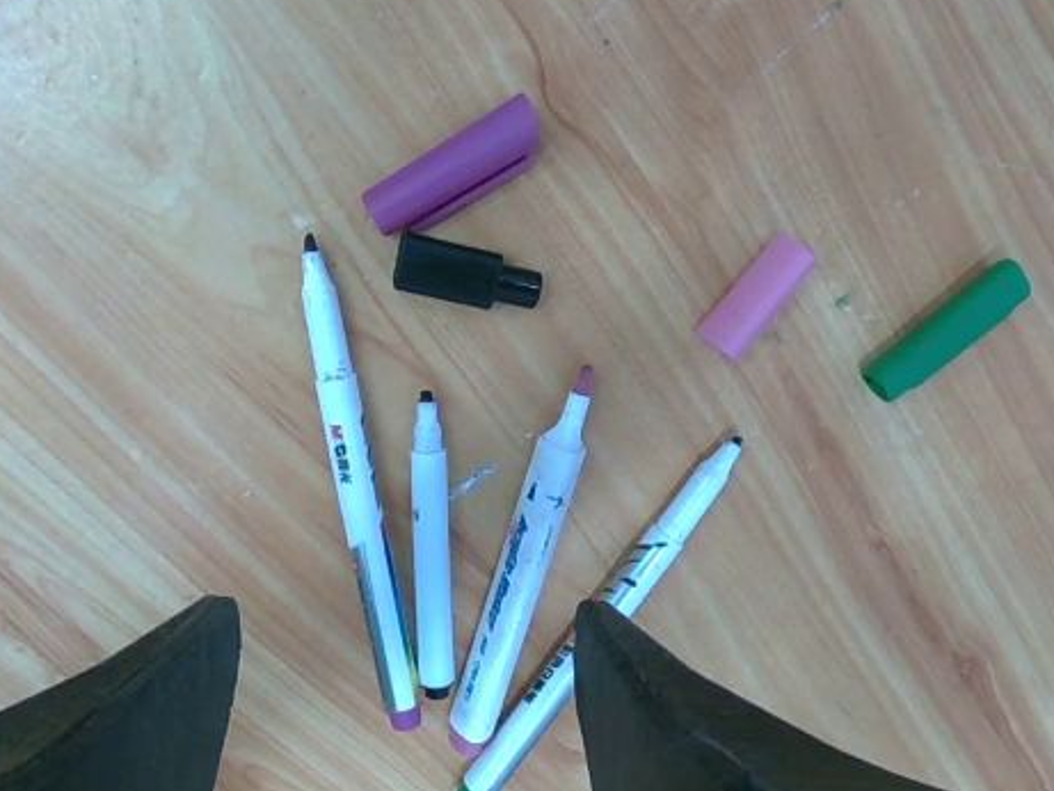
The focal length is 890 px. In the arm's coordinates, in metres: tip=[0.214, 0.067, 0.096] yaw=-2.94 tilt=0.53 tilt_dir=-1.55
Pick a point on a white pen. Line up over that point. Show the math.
White pen: pixel (339, 394)
Where the gripper would land: (382, 482)
Offset right in the picture ≈ -0.010 m
Offset up in the picture ≈ 0.023 m
Picture right, in the arm's axes = (cos(yaw), sin(yaw)) = (cos(-2.94), sin(-2.94)) = (-0.980, -0.200)
Picture up, in the arm's axes = (-sin(yaw), cos(yaw)) = (0.200, -0.980)
Move = offset right × picture right + offset up × picture up = -0.010 × (-0.980, -0.200) + 0.023 × (0.200, -0.980) = (0.014, -0.021) m
New position = tip + move = (0.214, 0.067) + (0.014, -0.021) = (0.228, 0.046) m
Length of the move = √(0.014² + (-0.021)²) = 0.025 m
Lined up already (within 0.02 m)? 0.025 ≥ 0.02, so no
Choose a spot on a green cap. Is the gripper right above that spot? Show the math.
Green cap: pixel (1000, 286)
Where the gripper would land: (382, 482)
Offset right in the picture ≈ 0.151 m
Offset up in the picture ≈ 0.048 m
Picture right, in the arm's axes = (cos(yaw), sin(yaw)) = (cos(-2.94), sin(-2.94)) = (-0.980, -0.200)
Picture up, in the arm's axes = (-sin(yaw), cos(yaw)) = (0.200, -0.980)
Move = offset right × picture right + offset up × picture up = 0.151 × (-0.980, -0.200) + 0.048 × (0.200, -0.980) = (-0.138, -0.077) m
New position = tip + move = (0.214, 0.067) + (-0.138, -0.077) = (0.076, -0.010) m
Length of the move = √((-0.138)² + (-0.077)²) = 0.158 m
Lined up (within 0.02 m)? 0.158 ≥ 0.02, so no
